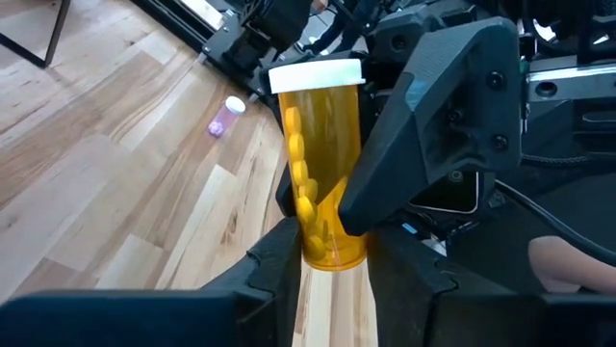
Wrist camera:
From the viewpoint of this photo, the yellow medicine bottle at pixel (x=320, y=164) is 3.7 inches away.
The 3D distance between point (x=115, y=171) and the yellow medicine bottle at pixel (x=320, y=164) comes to 12.0 inches.
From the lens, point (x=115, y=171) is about 12.6 inches away.
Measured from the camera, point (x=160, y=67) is 17.6 inches away.
